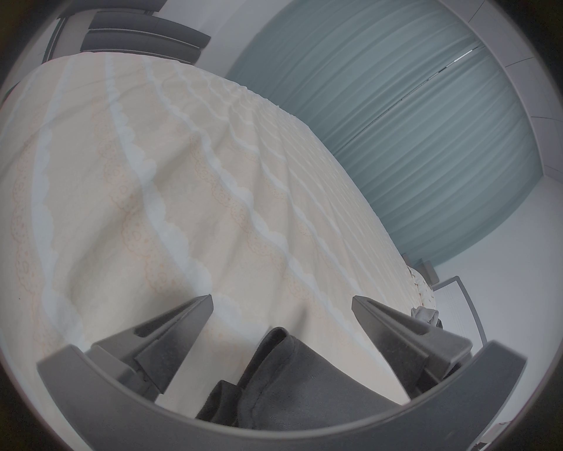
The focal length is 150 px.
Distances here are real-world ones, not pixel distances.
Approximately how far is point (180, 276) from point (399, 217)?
1.779 metres

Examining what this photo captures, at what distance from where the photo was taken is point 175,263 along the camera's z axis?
0.080m

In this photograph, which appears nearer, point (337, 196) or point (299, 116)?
point (337, 196)

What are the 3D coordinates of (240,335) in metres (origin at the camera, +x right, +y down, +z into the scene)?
(-0.025, 0.070, 0.082)

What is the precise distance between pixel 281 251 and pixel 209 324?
91mm

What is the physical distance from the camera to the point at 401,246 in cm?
143.3

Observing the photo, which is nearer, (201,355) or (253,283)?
(201,355)

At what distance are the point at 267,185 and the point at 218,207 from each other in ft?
0.281

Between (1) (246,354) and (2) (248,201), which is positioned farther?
(2) (248,201)

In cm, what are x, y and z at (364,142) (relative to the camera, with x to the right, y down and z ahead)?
(76.7, -76.1, 119.4)

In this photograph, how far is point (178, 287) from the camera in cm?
7.4

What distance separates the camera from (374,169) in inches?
49.37

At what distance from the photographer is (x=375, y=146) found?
45.89 inches

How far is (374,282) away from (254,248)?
1.020 ft

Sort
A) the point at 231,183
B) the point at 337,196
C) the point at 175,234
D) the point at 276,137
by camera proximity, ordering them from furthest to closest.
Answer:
1. the point at 337,196
2. the point at 276,137
3. the point at 231,183
4. the point at 175,234

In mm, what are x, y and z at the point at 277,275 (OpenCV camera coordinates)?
(-2, 43, 128)

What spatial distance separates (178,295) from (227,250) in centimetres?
4.6

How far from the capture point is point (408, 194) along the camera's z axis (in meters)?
1.188

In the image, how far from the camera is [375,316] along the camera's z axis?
6.4 cm

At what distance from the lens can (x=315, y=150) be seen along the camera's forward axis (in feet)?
2.077

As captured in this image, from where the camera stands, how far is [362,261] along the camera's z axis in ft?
1.003

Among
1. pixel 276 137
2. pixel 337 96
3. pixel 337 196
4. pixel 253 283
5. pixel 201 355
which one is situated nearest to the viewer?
pixel 201 355

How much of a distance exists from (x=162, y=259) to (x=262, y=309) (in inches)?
2.94
